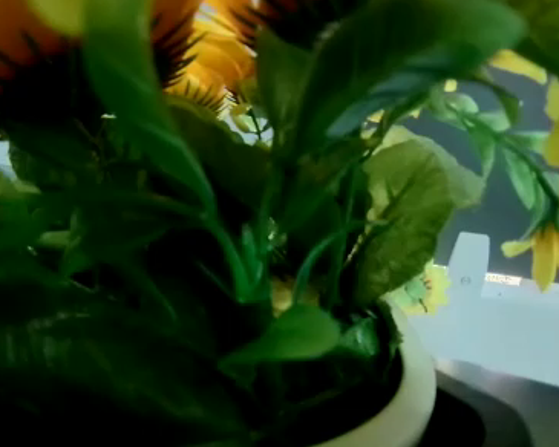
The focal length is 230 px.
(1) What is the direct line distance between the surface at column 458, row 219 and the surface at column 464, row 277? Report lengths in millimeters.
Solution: Approximately 61 millimeters.
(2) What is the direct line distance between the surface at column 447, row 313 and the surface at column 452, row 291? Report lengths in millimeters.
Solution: Approximately 40 millimeters.
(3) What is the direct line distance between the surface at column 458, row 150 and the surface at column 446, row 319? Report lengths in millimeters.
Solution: Approximately 152 millimeters.
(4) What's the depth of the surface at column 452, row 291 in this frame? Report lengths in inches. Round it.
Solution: Approximately 8 inches.
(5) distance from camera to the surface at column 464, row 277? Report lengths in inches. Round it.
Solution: Approximately 8 inches.
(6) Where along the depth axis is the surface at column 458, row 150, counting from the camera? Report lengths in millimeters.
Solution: Approximately 188 millimeters.
